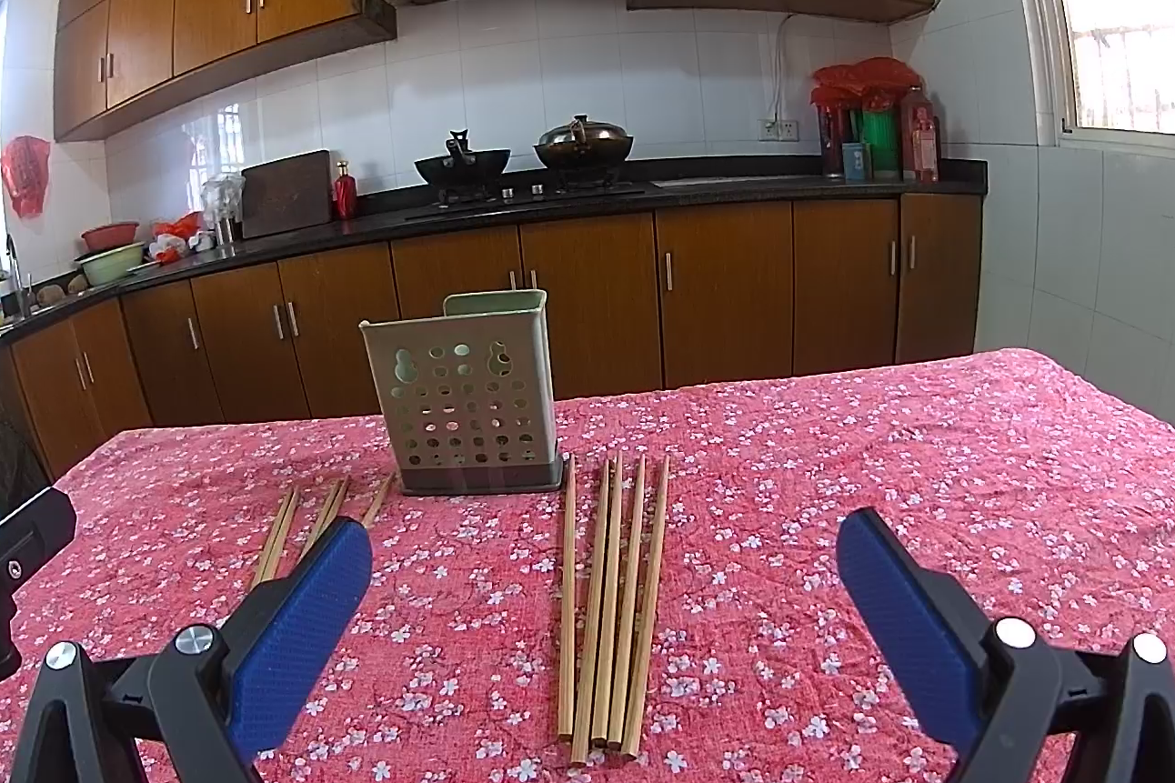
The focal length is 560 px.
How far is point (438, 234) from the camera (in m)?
1.492
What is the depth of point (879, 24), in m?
1.860
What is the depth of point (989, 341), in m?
1.629
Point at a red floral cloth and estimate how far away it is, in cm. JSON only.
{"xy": [786, 773], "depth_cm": 17.9}
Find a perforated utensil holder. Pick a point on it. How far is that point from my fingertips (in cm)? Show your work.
Where the fingertips would meet: at (610, 511), depth ≈ 12.9 cm
Perforated utensil holder: at (462, 383), depth ≈ 38.5 cm
Forward = object depth - fingertip depth = 38.5 - 12.9 = 25.6 cm
Right of the fingertips ≈ -10.1 cm
Down from the fingertips ≈ -1.8 cm
Straight-line distance = √(forward² + right² + down²) = √(25.6² + (-10.1)² + (-1.8)²) = 27.6 cm
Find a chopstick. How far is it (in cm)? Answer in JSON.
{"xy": [659, 518], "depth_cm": 36.1}
